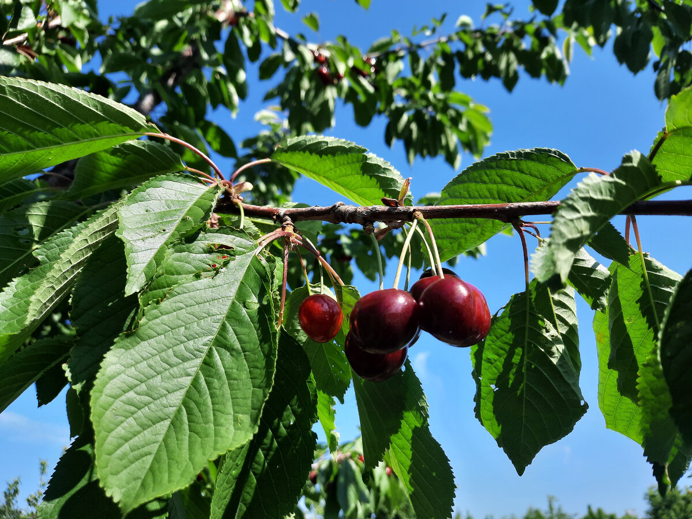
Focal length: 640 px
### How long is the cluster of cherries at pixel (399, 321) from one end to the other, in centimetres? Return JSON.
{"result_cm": 5.8}

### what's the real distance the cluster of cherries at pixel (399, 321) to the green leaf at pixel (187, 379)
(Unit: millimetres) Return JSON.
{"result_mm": 66}

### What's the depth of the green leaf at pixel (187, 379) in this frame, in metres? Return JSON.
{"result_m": 0.187}

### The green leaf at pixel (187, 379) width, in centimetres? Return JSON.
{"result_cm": 4.8}

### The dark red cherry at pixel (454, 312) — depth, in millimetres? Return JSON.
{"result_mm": 200}

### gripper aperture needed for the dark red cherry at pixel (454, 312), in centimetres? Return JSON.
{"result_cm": 2.4}

